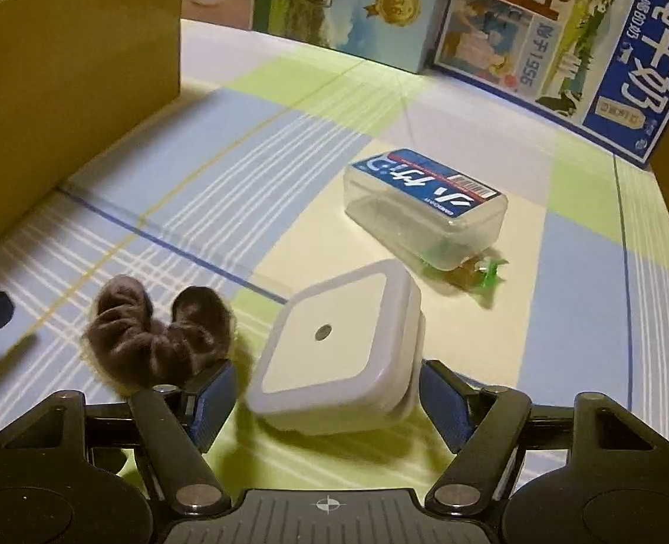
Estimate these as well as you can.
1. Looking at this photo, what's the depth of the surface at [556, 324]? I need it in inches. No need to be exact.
9
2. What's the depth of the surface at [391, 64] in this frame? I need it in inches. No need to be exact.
17
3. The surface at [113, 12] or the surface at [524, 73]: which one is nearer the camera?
surface at [113, 12]
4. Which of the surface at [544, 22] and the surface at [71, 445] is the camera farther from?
surface at [544, 22]
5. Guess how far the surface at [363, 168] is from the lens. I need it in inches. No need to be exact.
10
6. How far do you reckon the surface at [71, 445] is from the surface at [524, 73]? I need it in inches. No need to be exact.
20
